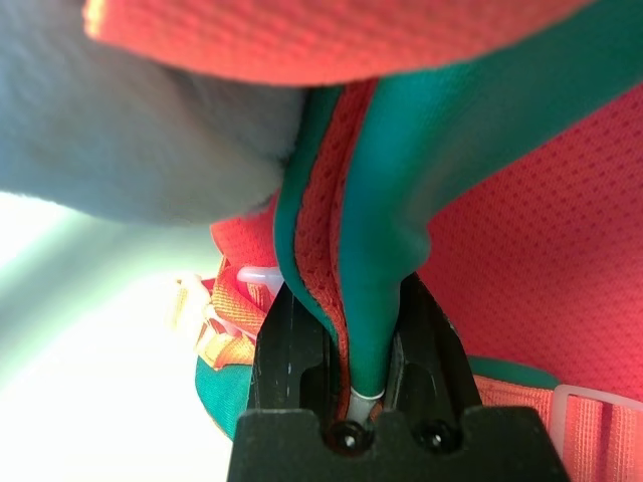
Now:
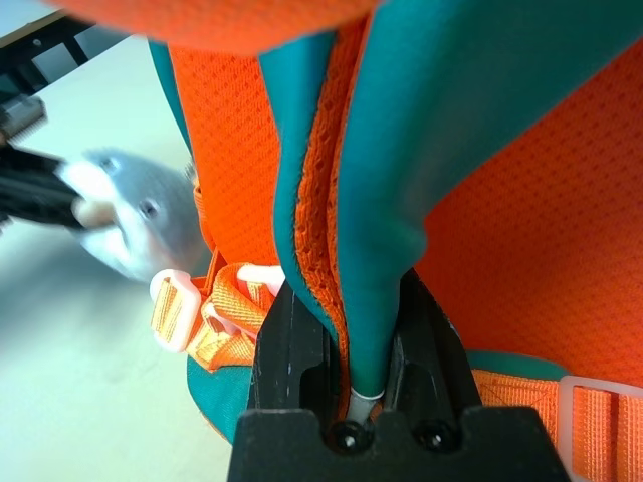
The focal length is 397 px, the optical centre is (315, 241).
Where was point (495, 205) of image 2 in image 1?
[497, 212]
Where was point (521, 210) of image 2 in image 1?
[523, 218]
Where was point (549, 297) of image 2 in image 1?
[548, 303]
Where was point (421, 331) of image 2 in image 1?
on the gripper
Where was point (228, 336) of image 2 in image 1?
[230, 337]
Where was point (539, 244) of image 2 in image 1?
[539, 251]
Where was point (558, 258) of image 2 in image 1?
[558, 266]
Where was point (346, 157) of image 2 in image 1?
moved
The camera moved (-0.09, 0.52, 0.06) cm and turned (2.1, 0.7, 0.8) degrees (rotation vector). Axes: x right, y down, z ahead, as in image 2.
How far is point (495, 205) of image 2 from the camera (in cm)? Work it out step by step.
Same point in image 1: (497, 212)
Lens distortion: small
Corrected for the turn = (497, 212) rotated by (-2.1, -0.7, -0.8) degrees = (490, 224)
Parallax in y = 224 - 205 = 19 px
Pixels from centre = 224 - 241 = -17 px
Depth = (focal length * move down - pixels from centre * move ahead) / parallax = (397 * 0.52 - (-17) * 0.06) / 19 = (206.44 - (-1.02)) / 19 = 207.46 / 19 = 10.9 cm
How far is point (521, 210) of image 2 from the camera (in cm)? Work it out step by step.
Same point in image 1: (523, 218)
Lens distortion: small
Corrected for the turn = (523, 218) rotated by (-2.1, -0.7, -0.8) degrees = (516, 230)
Parallax in y = 230 - 210 = 20 px
Pixels from centre = 230 - 241 = -11 px
Depth = (focal length * move down - pixels from centre * move ahead) / parallax = (397 * 0.52 - (-11) * 0.06) / 20 = (206.44 - (-0.66)) / 20 = 207.1 / 20 = 10.4 cm
